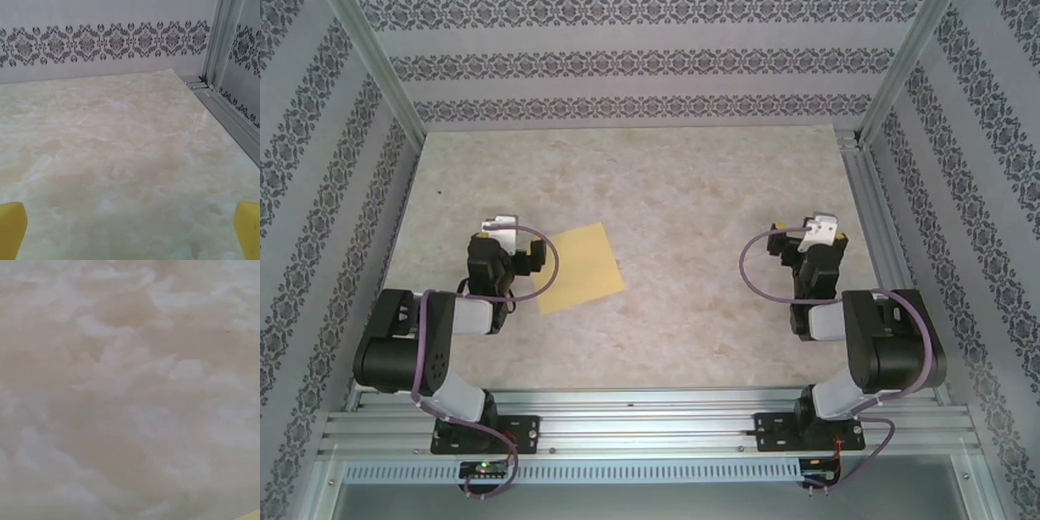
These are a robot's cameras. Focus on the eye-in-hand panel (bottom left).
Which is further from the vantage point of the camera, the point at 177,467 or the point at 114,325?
the point at 114,325

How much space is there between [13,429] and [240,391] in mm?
113

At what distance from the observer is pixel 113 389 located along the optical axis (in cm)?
23.2

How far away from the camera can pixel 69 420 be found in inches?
8.51

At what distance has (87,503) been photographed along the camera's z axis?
186 mm

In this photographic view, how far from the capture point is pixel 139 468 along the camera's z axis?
0.200 m

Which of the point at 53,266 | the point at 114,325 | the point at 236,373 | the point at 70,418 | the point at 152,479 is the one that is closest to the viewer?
the point at 152,479

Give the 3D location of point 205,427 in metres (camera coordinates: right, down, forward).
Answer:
(0.034, 0.018, 0.218)

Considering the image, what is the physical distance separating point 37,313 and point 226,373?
115 millimetres

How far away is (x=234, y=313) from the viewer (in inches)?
10.99

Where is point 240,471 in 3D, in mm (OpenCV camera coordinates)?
(46, 35, 203)

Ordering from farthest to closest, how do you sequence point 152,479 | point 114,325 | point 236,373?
point 114,325 > point 236,373 > point 152,479

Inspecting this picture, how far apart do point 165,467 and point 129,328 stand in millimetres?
96

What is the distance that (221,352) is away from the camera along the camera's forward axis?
0.255m

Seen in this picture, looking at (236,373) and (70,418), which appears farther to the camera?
(236,373)

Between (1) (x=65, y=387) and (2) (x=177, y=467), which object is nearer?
(2) (x=177, y=467)

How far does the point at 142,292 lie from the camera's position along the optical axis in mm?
290

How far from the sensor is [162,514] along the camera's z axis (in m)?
0.186

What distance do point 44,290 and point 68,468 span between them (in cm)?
13.8

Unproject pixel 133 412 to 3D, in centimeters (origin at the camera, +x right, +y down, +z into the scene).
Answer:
(0.1, 1.1, 22.2)

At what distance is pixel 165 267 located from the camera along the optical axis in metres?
0.312

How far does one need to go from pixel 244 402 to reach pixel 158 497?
0.231 ft

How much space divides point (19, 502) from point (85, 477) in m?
0.030
